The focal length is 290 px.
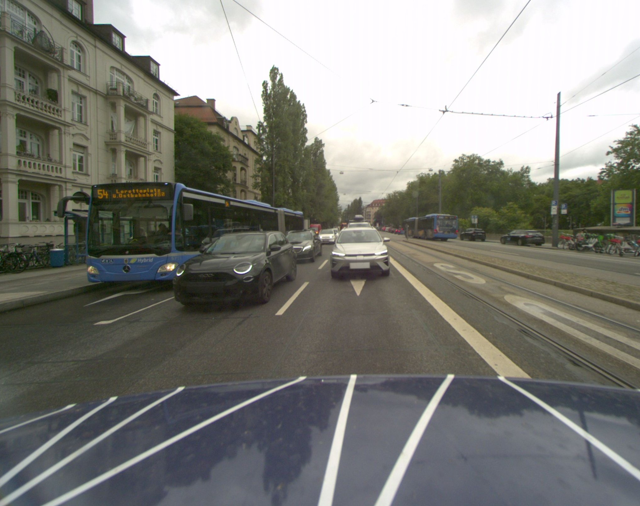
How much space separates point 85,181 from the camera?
23742 mm

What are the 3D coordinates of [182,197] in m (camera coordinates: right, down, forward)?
(-3.63, -1.52, 8.22)

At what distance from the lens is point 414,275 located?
9.04 metres

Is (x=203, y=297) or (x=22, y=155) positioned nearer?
(x=203, y=297)

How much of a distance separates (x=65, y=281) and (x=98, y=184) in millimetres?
17776

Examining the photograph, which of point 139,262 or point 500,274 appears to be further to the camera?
point 500,274

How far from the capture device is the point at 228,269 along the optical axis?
5732mm

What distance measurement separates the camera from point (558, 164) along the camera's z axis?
19348mm

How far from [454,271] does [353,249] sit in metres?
3.89

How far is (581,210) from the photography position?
65.0 metres

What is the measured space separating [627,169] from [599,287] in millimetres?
48885

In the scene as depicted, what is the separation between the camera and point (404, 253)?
51.7ft

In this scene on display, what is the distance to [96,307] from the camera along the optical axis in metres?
7.51

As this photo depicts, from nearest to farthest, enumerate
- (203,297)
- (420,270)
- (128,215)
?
(203,297)
(128,215)
(420,270)

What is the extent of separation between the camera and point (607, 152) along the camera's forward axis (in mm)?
37049

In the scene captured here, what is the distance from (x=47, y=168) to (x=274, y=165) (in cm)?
2653

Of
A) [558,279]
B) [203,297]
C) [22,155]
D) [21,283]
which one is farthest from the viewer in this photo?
[22,155]

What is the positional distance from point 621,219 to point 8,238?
39668 millimetres

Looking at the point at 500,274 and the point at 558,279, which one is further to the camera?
the point at 500,274

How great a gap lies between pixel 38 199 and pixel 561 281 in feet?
93.5

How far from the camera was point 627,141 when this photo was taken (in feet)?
119

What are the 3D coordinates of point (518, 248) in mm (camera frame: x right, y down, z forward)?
(14482, -264, 19266)

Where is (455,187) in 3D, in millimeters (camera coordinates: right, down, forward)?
(31407, -14952, 61855)
